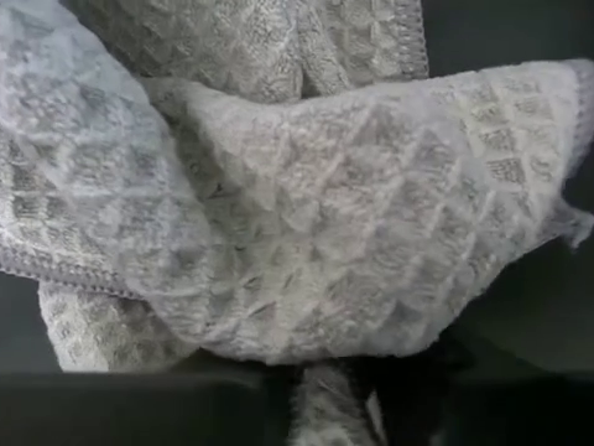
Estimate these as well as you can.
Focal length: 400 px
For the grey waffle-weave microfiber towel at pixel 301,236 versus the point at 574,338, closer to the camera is the grey waffle-weave microfiber towel at pixel 301,236.
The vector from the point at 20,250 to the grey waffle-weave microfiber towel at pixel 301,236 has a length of 0.064 m.
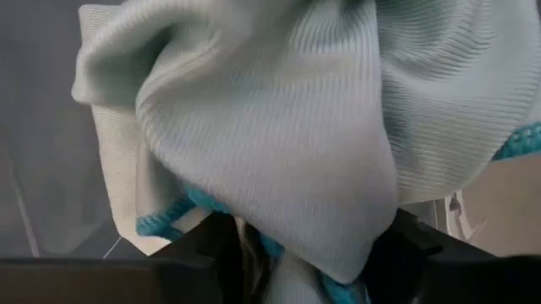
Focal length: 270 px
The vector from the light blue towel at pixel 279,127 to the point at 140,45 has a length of 0.046 m.
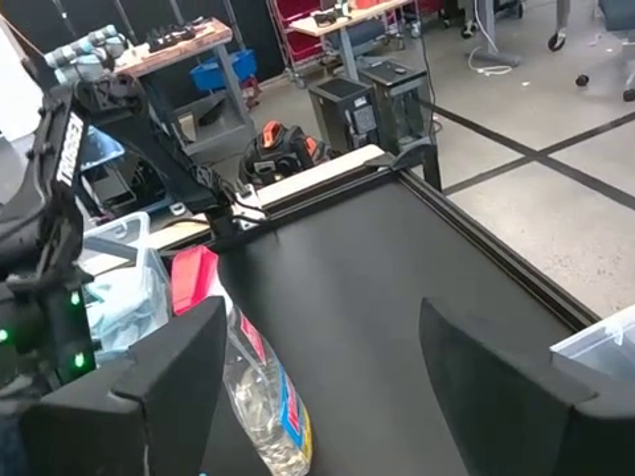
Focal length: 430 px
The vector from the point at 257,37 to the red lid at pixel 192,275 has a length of 4.466 m.
